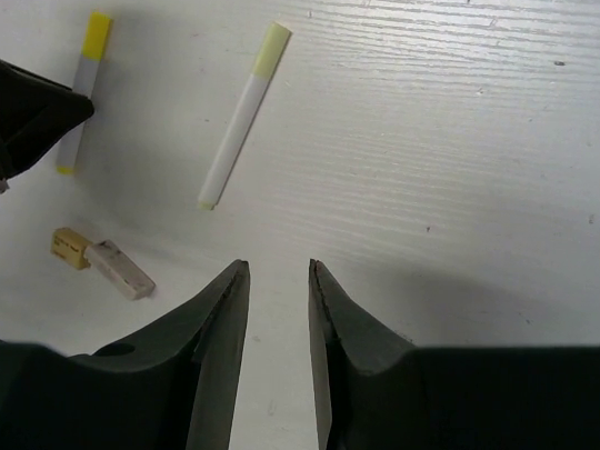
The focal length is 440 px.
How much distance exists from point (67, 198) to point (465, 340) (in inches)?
12.24

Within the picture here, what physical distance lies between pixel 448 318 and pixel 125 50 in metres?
0.269

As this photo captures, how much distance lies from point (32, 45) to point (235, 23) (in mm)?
182

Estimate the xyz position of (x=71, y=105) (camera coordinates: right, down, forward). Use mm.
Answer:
(-156, -82, 293)

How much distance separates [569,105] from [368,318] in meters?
0.167

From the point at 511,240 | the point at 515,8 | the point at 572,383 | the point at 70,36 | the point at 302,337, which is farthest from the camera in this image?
the point at 70,36

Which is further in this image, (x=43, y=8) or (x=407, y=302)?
(x=43, y=8)

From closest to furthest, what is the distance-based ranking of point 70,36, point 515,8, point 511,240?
point 515,8
point 511,240
point 70,36

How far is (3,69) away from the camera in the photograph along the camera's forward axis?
236 mm

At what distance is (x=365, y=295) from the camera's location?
25.9cm

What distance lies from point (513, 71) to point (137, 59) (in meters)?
0.232

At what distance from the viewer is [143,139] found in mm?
303

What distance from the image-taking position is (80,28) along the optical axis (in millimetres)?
305

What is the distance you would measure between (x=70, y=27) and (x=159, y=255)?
0.177m

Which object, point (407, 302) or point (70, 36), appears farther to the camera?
point (70, 36)

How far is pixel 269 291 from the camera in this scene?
11.26 inches

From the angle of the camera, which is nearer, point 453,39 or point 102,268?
point 453,39

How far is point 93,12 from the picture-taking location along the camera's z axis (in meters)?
0.291

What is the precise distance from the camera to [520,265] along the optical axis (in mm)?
220

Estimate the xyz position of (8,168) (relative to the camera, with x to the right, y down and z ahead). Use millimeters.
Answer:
(-173, -33, 254)

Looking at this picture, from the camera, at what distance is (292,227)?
0.269 meters

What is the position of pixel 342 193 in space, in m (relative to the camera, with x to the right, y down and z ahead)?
(0.025, -0.018, 0.251)

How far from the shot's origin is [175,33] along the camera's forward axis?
27.4 centimetres
